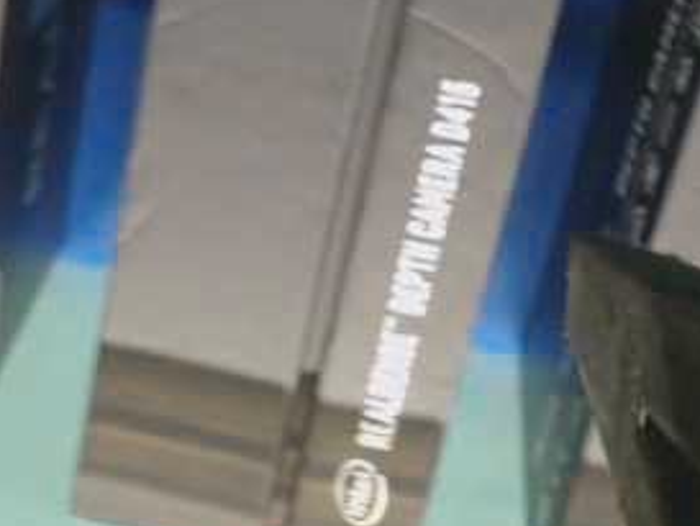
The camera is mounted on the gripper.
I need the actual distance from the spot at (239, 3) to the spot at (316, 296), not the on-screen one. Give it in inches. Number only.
1.8
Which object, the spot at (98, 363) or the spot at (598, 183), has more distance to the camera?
spot at (598, 183)
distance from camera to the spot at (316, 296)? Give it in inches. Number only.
9.7
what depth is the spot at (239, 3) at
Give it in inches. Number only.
8.9
